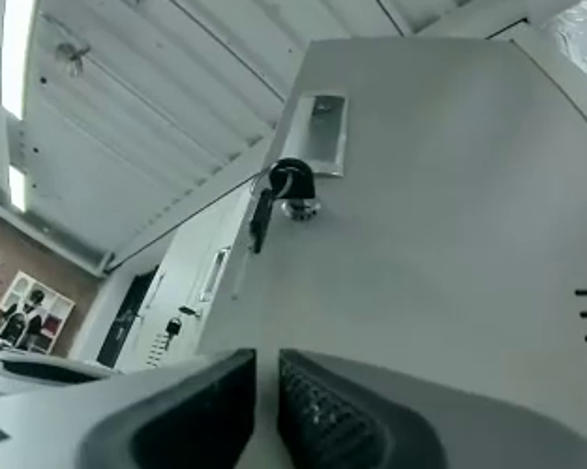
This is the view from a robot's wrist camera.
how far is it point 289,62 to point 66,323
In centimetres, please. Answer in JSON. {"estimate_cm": 480.7}
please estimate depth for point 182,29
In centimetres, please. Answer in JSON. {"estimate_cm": 123.1}
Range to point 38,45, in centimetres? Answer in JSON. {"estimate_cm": 127.8}
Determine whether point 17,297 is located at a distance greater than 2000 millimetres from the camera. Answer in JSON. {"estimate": true}
